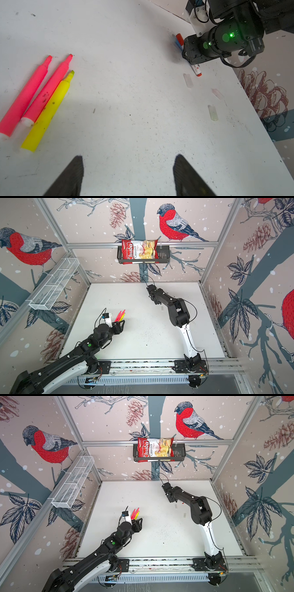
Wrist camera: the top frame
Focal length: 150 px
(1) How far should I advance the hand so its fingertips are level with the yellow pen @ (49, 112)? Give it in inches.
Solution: 3.5 in.
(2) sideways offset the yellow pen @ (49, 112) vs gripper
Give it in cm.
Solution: 9.8 cm left.
